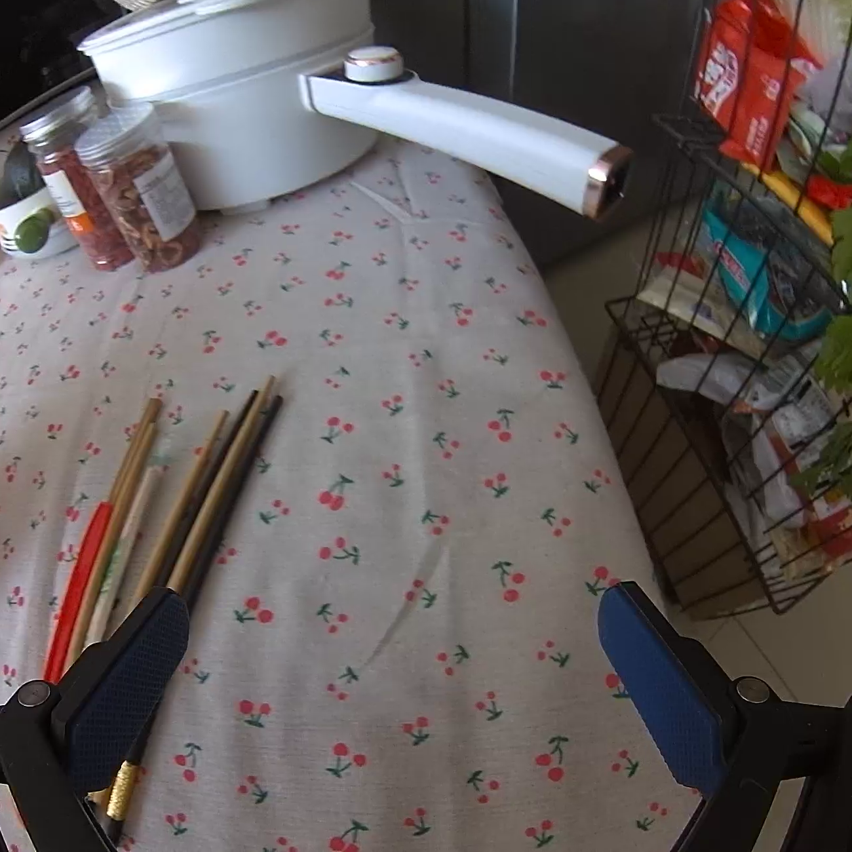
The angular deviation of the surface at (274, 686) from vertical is 90°.
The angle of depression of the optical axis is 58°.
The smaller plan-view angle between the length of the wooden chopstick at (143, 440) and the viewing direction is 8°.
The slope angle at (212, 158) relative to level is 85°.
